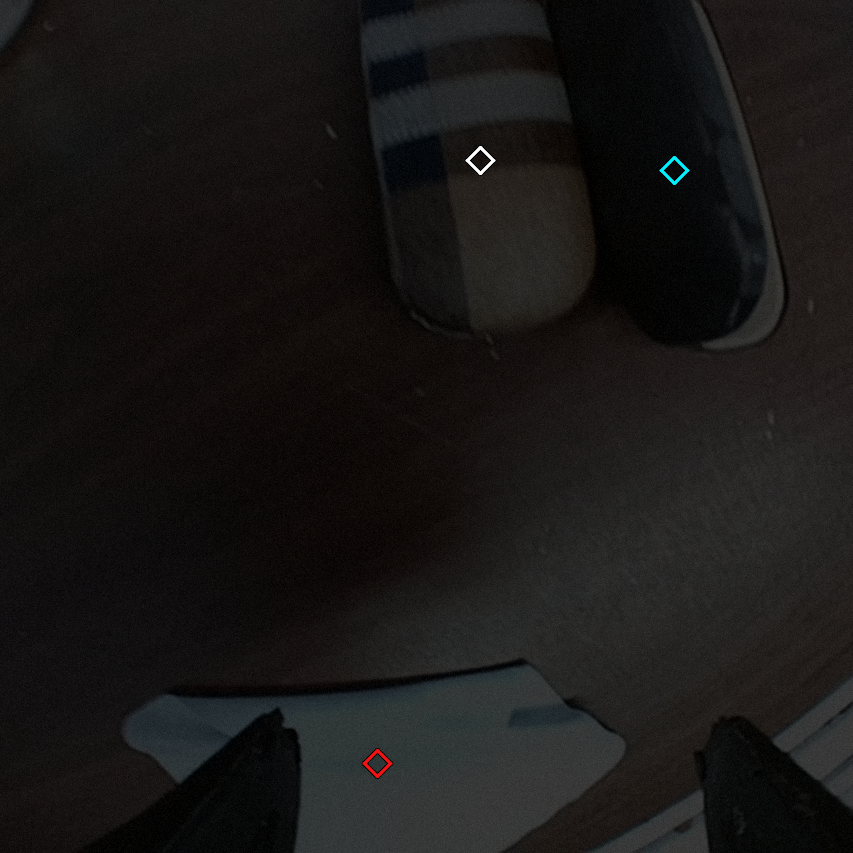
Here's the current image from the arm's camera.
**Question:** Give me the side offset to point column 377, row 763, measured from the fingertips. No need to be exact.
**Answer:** Left 4 cm.

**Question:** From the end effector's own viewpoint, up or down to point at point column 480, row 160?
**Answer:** Up.

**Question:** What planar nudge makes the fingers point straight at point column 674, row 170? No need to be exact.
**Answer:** Right 4 cm, up 9 cm.

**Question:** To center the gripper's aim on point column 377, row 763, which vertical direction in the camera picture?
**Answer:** Down.

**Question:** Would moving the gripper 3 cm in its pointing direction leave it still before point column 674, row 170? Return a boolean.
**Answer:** True

